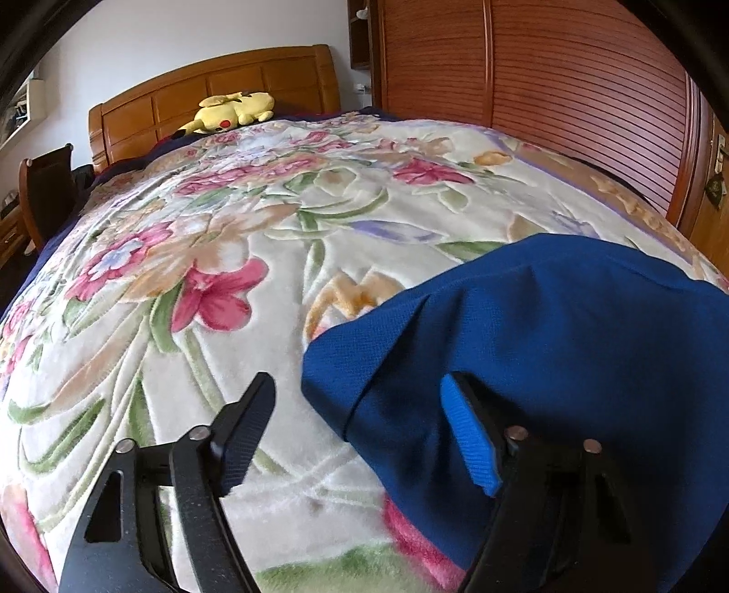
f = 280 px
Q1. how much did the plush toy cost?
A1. Can't tell from a photo.

Q2. distance from camera to the yellow plush toy at column 228, row 112 (centimetres)? Just the number.
A2. 93.8

Q3. What is the true 3D distance from the yellow plush toy at column 228, row 112 to the floral blanket at column 192, row 256 (centimetres)? Just the number.
A3. 111.2

Q4. What's the distance from my viewpoint to the floral blanket at column 192, row 256 (centimetres)? Just the number.
A4. 27.8

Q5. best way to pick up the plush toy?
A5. Gentle grip around its body.

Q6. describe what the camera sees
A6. A bedroom view over a bed with a flower-patterned cover, with dark blue fabric held up by black grippers in front and a yellow plush toy near the headboard.

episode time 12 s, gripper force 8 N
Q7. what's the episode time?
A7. 12 s

